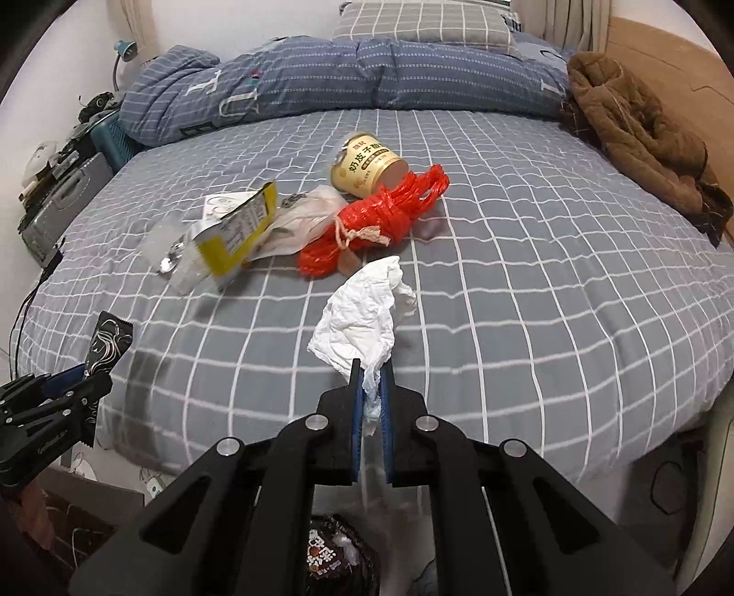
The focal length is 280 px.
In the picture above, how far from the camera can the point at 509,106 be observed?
0.635 metres

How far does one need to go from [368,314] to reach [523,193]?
355 mm

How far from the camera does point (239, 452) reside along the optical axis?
0.193 ft

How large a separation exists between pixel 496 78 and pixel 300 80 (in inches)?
21.59

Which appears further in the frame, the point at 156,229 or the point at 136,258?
the point at 156,229

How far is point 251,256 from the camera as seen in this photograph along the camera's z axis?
10.34 inches

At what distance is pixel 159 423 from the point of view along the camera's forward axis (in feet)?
0.589

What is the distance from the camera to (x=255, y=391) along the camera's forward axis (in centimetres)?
19.1

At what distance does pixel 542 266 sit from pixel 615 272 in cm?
11.1

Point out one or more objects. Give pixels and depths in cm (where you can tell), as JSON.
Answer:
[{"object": "yellow foil snack bag", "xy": [234, 229], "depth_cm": 23.0}, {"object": "red plastic bag", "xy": [376, 220], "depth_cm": 24.9}, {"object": "brown coat", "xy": [642, 138]}, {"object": "yellow cup", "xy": [367, 163], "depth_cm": 28.9}, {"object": "crumpled white tissue", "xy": [363, 321], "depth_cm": 12.6}, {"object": "folded blue duvet", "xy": [349, 78], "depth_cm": 58.6}]

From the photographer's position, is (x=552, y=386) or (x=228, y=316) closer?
(x=552, y=386)

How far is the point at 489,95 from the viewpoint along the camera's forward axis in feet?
1.989

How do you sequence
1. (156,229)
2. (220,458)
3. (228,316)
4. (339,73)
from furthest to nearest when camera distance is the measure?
(339,73), (156,229), (228,316), (220,458)

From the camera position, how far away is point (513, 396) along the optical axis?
0.189m

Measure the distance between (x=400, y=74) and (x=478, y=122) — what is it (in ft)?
0.807

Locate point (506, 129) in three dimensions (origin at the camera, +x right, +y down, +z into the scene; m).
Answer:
(0.341, -0.437, 0.573)

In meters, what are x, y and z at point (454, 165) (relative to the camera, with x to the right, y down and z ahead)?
(0.131, -0.218, 0.411)

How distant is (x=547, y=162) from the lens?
431 mm
